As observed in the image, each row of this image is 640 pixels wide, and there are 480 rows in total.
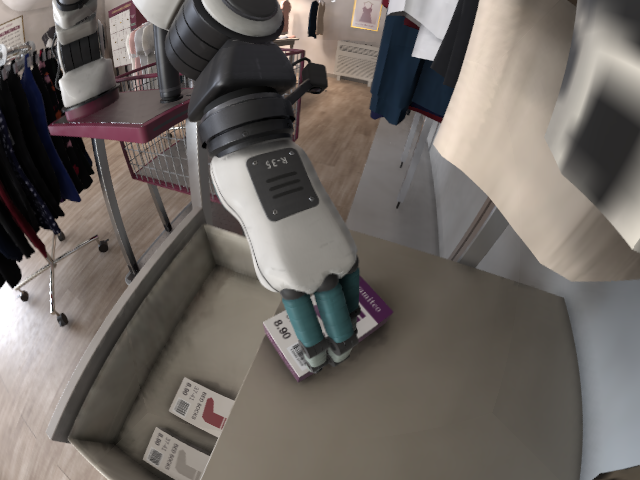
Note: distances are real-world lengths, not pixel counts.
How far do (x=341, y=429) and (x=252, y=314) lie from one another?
0.311 meters

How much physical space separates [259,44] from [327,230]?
124mm

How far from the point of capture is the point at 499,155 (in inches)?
2.52

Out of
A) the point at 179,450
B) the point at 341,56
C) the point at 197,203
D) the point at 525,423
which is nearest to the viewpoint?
the point at 525,423

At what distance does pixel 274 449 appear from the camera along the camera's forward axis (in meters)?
0.188

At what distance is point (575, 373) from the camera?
234 millimetres

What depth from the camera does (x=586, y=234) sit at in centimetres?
6.1

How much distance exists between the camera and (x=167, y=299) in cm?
38.9

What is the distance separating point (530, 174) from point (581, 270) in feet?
0.199

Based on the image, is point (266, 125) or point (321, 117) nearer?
point (266, 125)

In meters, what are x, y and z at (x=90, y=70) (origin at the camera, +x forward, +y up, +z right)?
(0.321, 0.393, -0.532)

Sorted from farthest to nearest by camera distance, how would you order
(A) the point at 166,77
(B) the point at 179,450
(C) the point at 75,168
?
(C) the point at 75,168, (A) the point at 166,77, (B) the point at 179,450

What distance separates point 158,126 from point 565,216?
0.481m

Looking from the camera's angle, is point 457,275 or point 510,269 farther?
point 510,269

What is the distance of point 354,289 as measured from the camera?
17.0 centimetres

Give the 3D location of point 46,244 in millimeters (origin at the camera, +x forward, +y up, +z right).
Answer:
(1048, -32, -1926)

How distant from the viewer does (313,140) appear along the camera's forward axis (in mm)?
2165

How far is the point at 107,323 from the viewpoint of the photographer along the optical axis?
0.267m

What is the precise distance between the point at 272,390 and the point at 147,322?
0.861 ft

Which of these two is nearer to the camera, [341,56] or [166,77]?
[166,77]

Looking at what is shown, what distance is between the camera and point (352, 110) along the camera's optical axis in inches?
114.75

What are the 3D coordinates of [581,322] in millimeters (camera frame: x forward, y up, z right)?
(276, -153, 487)

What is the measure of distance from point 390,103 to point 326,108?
2817 millimetres
